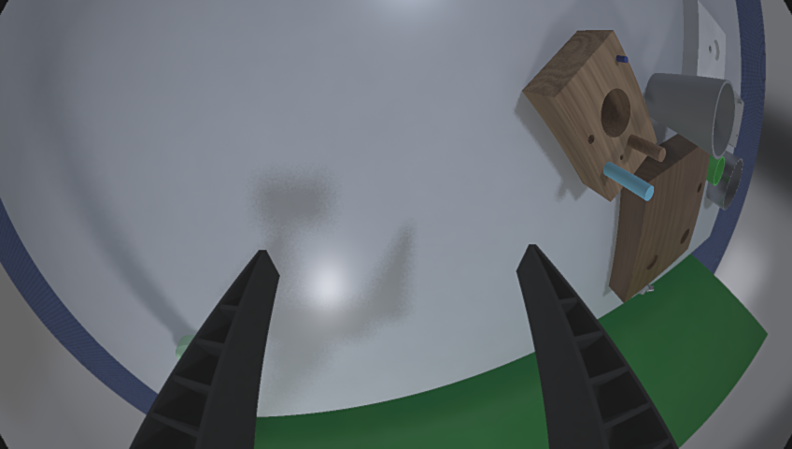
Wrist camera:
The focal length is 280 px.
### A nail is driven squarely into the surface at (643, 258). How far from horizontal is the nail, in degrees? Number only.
89

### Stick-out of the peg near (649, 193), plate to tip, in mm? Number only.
47

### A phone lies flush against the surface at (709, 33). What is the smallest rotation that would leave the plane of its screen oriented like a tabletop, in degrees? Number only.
0

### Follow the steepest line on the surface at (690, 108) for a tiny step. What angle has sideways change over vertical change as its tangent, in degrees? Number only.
7

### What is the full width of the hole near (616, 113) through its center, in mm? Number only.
40

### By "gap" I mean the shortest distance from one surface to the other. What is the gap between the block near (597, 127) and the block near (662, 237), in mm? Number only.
32

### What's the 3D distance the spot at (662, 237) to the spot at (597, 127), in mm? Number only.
234

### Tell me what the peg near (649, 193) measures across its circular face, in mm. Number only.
12

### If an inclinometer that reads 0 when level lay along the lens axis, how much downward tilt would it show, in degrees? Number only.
58

